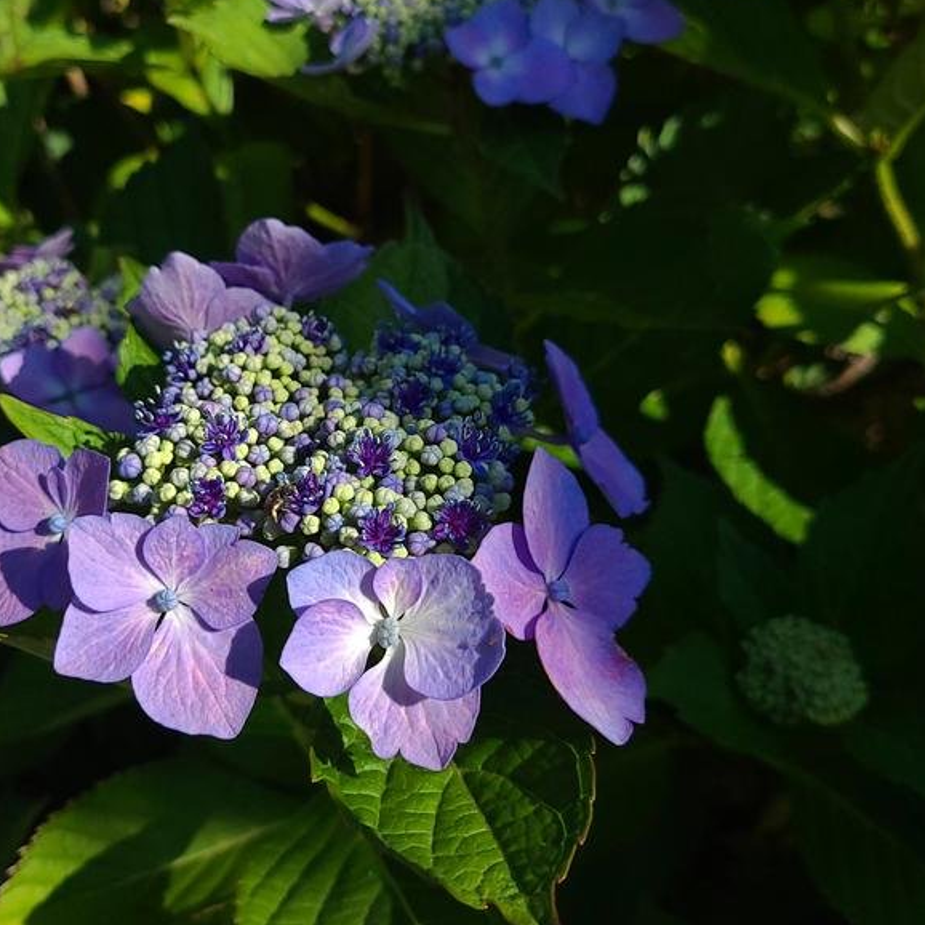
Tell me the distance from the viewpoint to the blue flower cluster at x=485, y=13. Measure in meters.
0.399 m
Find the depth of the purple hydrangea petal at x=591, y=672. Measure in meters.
0.282 m
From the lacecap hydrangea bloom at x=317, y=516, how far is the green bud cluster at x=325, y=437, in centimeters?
2.0 cm
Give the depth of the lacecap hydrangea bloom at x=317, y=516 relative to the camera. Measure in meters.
0.291 m
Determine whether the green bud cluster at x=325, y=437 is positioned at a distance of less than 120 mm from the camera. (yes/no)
No
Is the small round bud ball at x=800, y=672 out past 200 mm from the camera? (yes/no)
Yes
